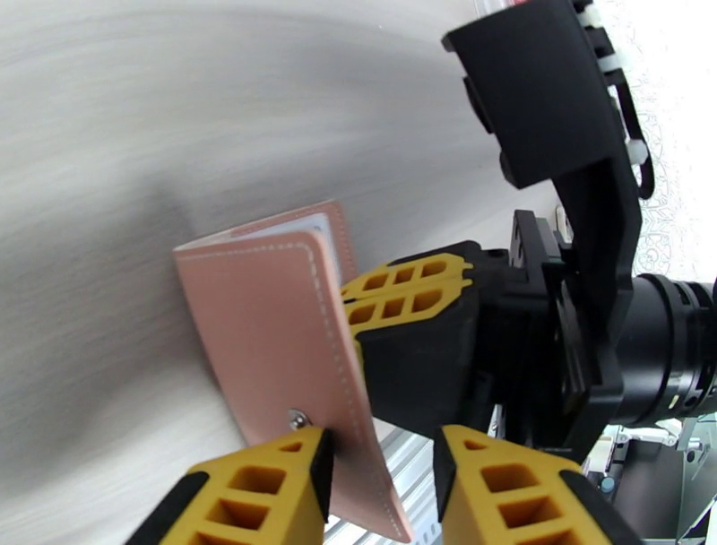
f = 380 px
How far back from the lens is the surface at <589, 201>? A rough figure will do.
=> The surface at <589, 201> sits about 3 in away.
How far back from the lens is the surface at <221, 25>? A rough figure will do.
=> The surface at <221, 25> sits about 5 in away.
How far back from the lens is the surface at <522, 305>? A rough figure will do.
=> The surface at <522, 305> sits about 4 in away.
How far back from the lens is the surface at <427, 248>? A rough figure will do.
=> The surface at <427, 248> sits about 10 in away.
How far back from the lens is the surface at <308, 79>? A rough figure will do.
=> The surface at <308, 79> sits about 7 in away.
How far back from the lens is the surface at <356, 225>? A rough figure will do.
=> The surface at <356, 225> sits about 8 in away.
